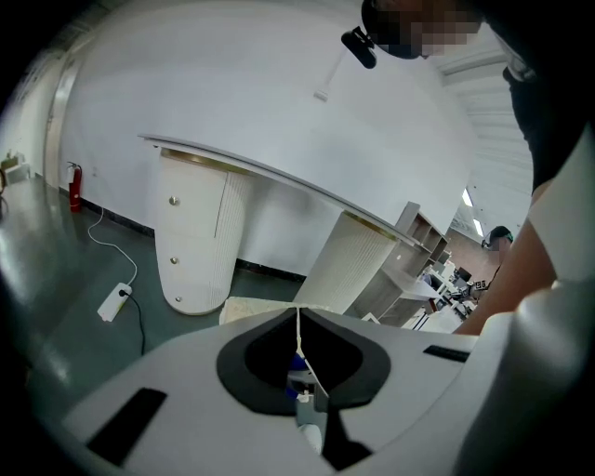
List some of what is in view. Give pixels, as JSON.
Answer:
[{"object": "red fire extinguisher", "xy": [74, 184]}]

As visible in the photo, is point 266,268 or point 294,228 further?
point 266,268

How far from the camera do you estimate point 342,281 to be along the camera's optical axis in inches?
23.62

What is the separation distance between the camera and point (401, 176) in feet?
2.977

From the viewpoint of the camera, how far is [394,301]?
927 mm

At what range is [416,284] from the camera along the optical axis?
112.9 cm

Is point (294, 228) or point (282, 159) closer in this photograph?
point (282, 159)

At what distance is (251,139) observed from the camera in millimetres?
702

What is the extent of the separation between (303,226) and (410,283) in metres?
1.169

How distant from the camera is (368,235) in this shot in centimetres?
50.3

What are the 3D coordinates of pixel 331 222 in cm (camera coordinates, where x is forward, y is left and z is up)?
(100.4, -25.4, 12.2)

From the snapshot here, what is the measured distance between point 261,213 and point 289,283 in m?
0.619

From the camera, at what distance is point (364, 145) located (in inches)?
31.01

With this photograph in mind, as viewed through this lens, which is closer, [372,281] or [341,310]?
[341,310]

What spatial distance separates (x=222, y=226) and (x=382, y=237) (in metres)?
0.590

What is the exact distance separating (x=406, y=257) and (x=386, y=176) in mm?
943

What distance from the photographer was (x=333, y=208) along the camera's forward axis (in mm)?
960

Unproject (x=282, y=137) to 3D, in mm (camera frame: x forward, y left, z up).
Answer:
(720, 85, 603)
